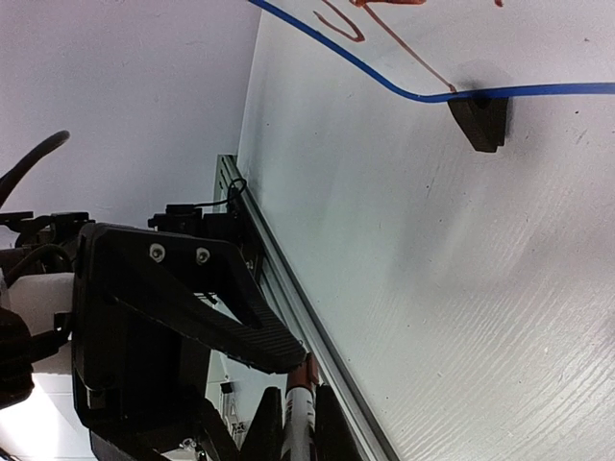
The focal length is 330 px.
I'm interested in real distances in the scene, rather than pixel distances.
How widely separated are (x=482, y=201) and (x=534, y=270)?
0.04 metres

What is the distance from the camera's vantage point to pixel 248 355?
8.5 centimetres

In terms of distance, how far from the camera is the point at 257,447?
0.06 m

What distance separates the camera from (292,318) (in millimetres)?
375

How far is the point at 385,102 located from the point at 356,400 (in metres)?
0.25

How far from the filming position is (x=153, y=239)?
4.57 inches

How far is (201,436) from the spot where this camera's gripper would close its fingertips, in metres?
0.08

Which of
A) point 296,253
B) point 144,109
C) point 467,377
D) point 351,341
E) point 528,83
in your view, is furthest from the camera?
point 144,109

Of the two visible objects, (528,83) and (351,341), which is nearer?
(528,83)

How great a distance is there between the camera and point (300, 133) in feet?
1.19

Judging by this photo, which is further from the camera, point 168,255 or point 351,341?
point 351,341

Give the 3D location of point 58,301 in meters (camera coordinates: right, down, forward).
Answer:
(-0.110, 0.032, 0.120)

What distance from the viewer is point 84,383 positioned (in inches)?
4.18

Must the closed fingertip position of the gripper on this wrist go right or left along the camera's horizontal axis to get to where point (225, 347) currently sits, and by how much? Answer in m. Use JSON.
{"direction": "left", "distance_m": 0.023}

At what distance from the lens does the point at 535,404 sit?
0.383ft

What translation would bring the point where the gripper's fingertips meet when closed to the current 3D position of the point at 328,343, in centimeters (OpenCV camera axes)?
(2.5, 6.1, 22.2)

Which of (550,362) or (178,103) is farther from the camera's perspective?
(178,103)

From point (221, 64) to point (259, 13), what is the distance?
11.8cm

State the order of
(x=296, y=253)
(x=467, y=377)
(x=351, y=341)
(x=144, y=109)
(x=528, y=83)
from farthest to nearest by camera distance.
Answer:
(x=144, y=109) > (x=296, y=253) > (x=351, y=341) > (x=467, y=377) > (x=528, y=83)

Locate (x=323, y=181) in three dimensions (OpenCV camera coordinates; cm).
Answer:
(2.2, -4.6, 31.4)

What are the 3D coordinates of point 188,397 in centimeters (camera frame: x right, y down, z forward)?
(-5.7, 8.5, 14.7)

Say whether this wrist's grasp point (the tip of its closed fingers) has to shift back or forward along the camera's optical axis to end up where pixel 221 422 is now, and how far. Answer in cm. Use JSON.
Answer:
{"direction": "forward", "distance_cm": 4.4}

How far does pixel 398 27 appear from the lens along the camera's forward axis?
10.8cm

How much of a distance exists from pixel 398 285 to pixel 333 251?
0.301 feet

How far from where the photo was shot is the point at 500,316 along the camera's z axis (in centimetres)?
14.2

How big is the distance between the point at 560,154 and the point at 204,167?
0.61 m

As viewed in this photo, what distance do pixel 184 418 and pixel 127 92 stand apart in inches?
21.72
